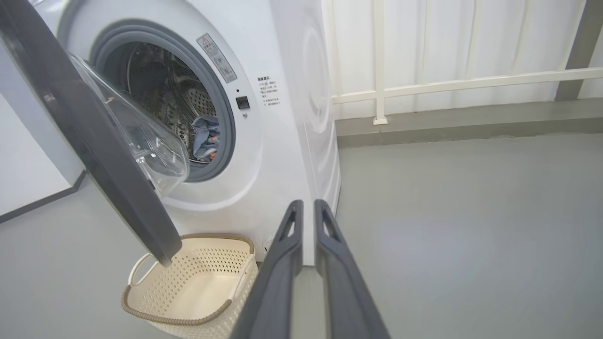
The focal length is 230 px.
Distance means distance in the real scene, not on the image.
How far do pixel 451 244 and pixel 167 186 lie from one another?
2.154 feet

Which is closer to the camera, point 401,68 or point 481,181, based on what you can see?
point 481,181

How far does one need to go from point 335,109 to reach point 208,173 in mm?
836

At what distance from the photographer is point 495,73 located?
972mm

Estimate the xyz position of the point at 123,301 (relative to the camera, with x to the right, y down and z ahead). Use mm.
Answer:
(-384, 276, 469)

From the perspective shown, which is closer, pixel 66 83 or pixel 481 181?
pixel 66 83

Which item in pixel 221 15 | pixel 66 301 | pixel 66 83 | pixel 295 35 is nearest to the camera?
pixel 66 83

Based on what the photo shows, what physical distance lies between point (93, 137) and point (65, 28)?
34.7 cm

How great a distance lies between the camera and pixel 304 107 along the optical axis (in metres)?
0.434

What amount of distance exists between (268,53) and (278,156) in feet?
0.566

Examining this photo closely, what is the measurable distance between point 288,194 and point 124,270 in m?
0.666

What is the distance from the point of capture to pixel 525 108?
3.309ft

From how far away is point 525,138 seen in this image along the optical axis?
0.927 m

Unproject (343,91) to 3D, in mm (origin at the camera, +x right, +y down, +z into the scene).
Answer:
(194, -385, 1112)

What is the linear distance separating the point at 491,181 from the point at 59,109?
100.1 cm

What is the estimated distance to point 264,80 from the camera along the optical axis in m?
0.359

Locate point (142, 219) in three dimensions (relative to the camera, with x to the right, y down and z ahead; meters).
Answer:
(-0.178, 0.053, 0.248)

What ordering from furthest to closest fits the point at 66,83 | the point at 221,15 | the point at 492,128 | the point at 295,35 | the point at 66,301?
the point at 492,128 > the point at 66,301 > the point at 295,35 > the point at 221,15 > the point at 66,83

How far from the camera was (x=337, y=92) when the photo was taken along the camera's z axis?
3.651 ft

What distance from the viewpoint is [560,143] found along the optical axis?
0.852 meters

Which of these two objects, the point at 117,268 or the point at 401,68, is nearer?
the point at 117,268

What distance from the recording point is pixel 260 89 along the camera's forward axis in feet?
1.202

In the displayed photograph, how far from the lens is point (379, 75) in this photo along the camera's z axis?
1.023 meters
